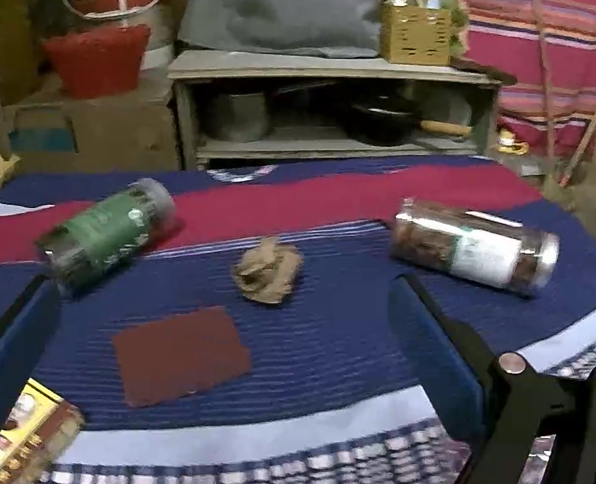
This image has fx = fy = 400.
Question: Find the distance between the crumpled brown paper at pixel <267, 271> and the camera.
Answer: Maybe 30.0 cm.

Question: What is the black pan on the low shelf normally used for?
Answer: Cooking food

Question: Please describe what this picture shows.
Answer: Two jars lying on their sides, a crumpled brown wad, a flat reddish-brown rectangle and a yellow box rest on a striped cloth between dark gripper fingers, with a low shelf holding cookware behind them.

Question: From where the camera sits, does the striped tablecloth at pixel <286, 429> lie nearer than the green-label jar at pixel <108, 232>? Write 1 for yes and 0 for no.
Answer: 1

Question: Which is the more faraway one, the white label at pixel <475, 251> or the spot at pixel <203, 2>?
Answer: The spot at pixel <203, 2> is the farther one.

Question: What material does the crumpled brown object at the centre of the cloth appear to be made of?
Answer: Paper

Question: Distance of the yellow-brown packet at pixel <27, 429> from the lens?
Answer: I'd estimate 17.8 cm.

